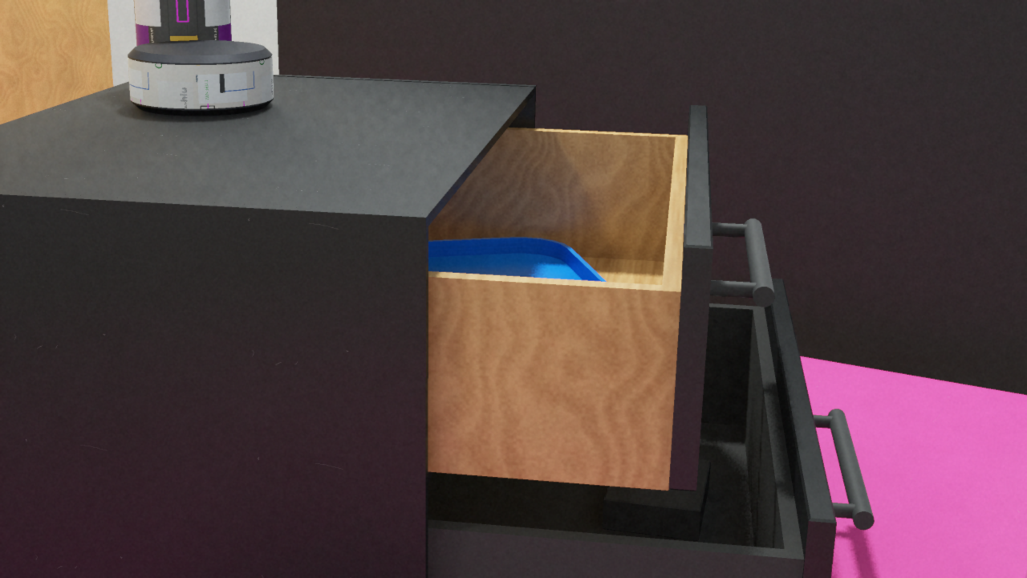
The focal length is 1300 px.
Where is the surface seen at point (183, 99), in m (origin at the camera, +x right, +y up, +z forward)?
(-0.191, 0.109, 0.749)

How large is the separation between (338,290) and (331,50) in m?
0.824

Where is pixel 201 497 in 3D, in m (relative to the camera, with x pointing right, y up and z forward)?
(-0.141, -0.094, 0.588)

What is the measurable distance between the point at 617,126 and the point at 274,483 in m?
0.705

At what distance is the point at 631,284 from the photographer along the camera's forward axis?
54.9 centimetres

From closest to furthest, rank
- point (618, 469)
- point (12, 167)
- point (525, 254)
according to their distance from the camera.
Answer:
point (618, 469), point (12, 167), point (525, 254)

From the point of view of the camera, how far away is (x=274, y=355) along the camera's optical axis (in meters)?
0.563

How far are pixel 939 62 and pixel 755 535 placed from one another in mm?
504

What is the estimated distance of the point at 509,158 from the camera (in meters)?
0.899

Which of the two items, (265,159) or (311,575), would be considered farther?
(265,159)

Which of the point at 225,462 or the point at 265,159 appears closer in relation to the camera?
the point at 225,462

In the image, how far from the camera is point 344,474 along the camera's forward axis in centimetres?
57.5

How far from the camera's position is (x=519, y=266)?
874 millimetres

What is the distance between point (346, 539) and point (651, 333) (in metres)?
0.167

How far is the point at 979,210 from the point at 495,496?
1.716ft

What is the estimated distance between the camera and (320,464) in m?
0.575

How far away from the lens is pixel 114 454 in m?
0.588

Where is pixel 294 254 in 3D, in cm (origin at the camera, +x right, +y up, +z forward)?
(-9.2, 1.4, 54.8)

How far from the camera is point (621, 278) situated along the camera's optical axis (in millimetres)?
863

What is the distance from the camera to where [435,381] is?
56.7 cm

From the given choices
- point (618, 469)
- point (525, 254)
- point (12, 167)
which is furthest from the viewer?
point (525, 254)

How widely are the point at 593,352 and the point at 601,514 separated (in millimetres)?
267

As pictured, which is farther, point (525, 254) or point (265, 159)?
point (525, 254)
